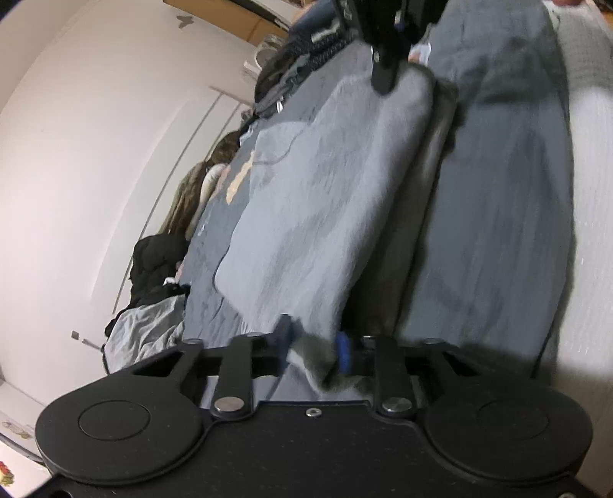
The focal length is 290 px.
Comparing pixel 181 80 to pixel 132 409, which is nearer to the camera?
pixel 132 409

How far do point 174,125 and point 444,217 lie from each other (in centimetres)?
199.5

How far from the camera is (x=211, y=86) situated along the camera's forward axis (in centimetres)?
173.2

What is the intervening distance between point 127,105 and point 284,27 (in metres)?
1.234

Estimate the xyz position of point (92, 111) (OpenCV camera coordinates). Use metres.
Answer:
(-1.556, -0.994, 1.374)

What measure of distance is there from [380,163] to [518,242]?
8.5cm

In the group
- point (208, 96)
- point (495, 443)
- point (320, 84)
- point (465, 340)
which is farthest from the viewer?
point (208, 96)

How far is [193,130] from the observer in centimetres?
169.7

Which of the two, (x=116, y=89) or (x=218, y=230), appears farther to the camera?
(x=116, y=89)

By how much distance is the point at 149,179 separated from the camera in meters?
1.606

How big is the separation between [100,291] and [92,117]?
1221mm

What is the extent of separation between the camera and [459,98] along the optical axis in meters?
0.171

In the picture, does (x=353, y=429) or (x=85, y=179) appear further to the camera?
(x=85, y=179)

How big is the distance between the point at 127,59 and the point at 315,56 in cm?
185.8

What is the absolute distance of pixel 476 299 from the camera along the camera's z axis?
112mm

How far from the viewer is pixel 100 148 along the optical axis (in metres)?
1.447

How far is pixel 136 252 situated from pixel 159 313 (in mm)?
988

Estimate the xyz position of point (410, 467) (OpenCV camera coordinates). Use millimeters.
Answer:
(19, 41, 42)

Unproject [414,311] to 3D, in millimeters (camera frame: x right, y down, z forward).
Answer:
(52, 30, 140)

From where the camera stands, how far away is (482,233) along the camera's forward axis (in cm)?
12.2

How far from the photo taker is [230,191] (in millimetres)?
954

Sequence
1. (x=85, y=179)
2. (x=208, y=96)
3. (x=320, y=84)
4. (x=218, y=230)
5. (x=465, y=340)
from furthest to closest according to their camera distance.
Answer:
(x=208, y=96) > (x=85, y=179) > (x=218, y=230) > (x=320, y=84) > (x=465, y=340)

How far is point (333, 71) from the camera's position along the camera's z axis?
531 mm
